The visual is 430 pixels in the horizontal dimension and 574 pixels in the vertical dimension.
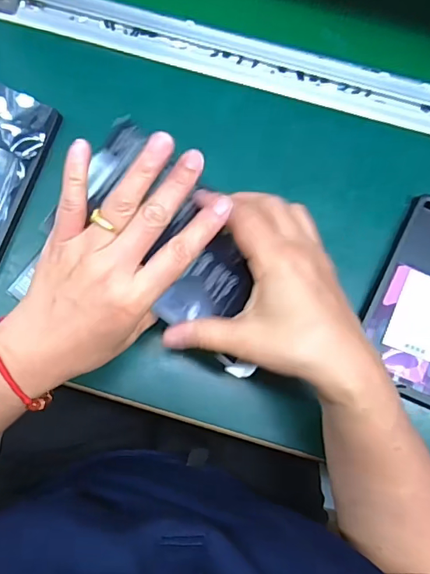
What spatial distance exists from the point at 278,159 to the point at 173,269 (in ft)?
0.665

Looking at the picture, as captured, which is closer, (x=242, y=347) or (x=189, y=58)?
(x=242, y=347)

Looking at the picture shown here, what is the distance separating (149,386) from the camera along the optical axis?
1.324 feet

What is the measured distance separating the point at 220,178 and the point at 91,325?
0.217 m

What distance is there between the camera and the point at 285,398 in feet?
1.287

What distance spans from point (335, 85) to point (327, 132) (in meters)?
0.043

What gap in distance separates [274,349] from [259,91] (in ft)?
0.876

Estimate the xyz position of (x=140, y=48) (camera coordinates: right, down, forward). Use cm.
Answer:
(-7.4, -21.0, 46.1)

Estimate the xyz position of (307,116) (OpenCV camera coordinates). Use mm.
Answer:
(75, -143, 462)

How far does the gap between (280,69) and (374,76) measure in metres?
0.083

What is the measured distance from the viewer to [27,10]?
452 mm

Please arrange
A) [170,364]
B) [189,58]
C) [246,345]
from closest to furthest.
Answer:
[246,345]
[170,364]
[189,58]

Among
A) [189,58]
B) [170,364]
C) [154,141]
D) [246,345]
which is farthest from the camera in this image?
[189,58]

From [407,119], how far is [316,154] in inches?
3.36

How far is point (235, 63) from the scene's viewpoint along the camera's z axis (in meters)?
0.468

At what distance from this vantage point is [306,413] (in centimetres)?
38.7

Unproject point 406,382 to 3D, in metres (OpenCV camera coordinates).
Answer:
(0.160, 0.088, 0.428)

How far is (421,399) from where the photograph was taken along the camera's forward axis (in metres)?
0.419

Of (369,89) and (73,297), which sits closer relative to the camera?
(73,297)

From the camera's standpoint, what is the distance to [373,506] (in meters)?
0.332

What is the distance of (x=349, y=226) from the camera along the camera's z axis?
1.451 ft

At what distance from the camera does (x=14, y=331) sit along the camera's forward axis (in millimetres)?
275

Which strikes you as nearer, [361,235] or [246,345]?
[246,345]
